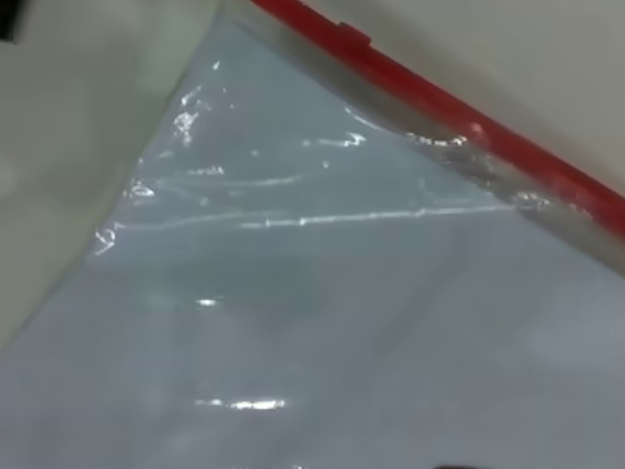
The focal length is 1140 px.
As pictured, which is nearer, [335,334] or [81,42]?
[335,334]

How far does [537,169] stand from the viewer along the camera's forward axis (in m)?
0.336

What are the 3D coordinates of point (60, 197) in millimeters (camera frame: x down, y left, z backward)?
(-13, 89, -401)

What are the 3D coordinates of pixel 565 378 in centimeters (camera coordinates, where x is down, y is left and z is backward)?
(3.8, -6.7, -31.0)

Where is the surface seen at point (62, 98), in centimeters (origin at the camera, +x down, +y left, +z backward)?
(-5.1, 9.3, -42.0)

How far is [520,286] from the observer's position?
324 mm

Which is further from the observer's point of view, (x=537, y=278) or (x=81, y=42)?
(x=81, y=42)

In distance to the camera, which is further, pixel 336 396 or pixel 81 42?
pixel 81 42

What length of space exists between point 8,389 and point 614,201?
0.205m

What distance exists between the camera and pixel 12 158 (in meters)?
0.417

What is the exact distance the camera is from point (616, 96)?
1.098 feet

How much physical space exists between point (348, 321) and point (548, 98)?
0.089 m

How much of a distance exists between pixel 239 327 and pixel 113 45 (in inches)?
5.19

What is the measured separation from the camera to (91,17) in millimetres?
434

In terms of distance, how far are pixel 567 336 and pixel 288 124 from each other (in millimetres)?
117

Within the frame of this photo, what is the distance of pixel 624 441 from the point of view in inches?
11.72

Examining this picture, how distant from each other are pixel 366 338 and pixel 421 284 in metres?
0.022

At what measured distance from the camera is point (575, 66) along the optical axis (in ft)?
1.129

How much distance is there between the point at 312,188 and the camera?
36.1 centimetres

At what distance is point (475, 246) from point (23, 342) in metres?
0.159

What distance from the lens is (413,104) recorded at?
0.359m
